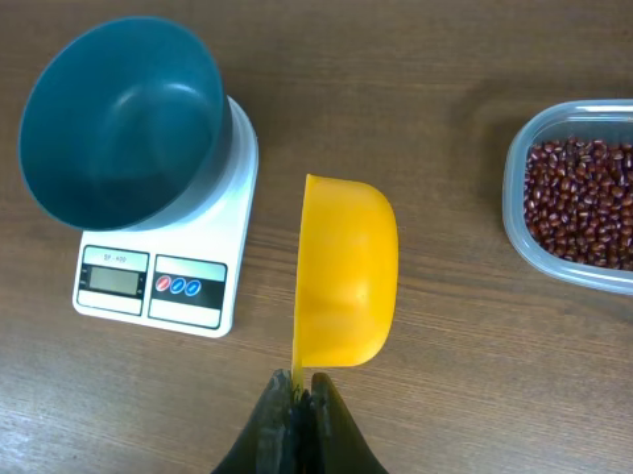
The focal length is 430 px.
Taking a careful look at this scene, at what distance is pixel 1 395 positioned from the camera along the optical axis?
396 mm

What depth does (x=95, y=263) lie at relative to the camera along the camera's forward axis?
15.03 inches

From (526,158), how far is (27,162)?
36.2 cm

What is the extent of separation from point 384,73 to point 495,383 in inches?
11.01

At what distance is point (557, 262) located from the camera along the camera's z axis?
26.2 centimetres

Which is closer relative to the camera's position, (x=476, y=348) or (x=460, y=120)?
(x=476, y=348)

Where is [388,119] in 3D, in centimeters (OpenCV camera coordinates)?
(6.4, -10.5, 38.3)

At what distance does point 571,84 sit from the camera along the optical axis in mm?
360

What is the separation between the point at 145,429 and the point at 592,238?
1.248 ft

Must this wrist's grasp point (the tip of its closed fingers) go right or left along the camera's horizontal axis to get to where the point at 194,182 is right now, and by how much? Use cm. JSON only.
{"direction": "left", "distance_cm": 8.0}

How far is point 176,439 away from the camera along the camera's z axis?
0.36 m

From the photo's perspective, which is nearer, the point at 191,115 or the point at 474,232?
the point at 474,232

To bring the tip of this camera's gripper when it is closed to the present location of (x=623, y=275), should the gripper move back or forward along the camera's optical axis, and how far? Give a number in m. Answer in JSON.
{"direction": "forward", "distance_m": 0.159}

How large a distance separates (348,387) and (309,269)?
0.27m

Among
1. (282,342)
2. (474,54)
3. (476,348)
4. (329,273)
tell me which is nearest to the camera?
(329,273)

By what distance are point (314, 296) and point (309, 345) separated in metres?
0.01

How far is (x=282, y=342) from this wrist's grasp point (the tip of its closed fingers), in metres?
0.27

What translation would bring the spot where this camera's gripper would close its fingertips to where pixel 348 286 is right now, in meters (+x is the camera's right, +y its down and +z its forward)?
(0.010, -0.023, 0.006)

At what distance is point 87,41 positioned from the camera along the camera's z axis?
0.33 metres

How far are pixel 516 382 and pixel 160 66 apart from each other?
381mm

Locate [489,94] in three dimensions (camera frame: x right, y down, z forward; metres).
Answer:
(0.150, -0.124, 0.371)

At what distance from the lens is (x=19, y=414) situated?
1.276ft

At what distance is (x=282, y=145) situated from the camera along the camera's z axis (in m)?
0.40

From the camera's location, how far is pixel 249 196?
0.37m

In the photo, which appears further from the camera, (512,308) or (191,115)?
(191,115)

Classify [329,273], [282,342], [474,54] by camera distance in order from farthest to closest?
[474,54], [282,342], [329,273]

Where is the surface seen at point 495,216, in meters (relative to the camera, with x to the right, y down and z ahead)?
(0.144, -0.017, 0.348)
